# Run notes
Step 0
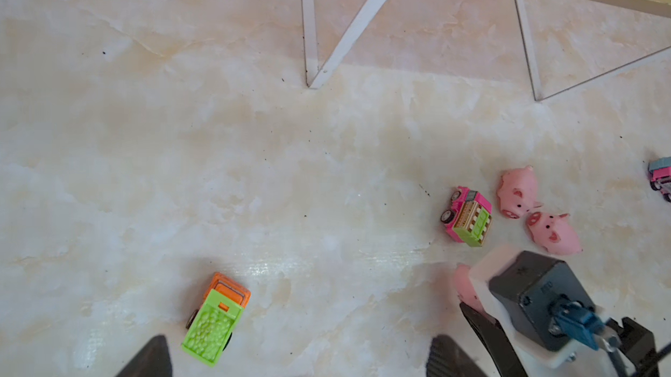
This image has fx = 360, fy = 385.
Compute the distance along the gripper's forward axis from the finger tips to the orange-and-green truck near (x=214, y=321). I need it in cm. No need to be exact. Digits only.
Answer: 10
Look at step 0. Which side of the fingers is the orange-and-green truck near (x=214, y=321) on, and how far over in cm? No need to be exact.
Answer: left by 5
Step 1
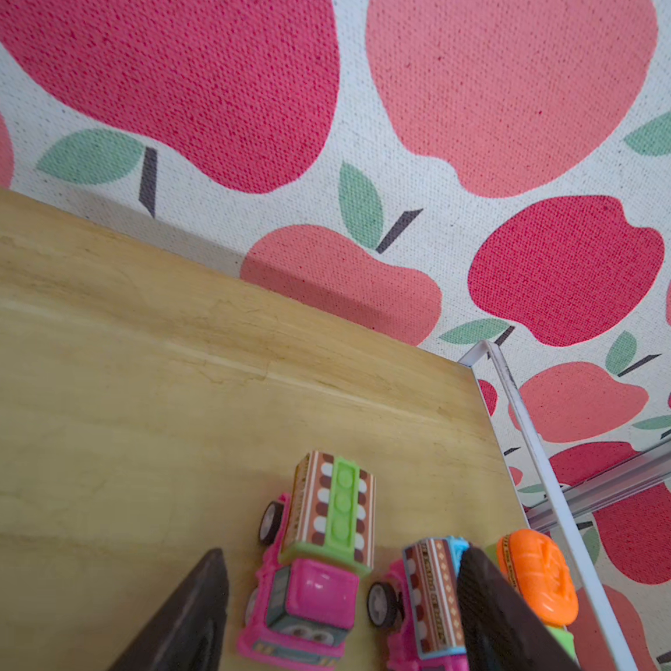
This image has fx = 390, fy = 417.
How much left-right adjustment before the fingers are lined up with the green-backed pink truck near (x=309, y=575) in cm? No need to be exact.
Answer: left by 1
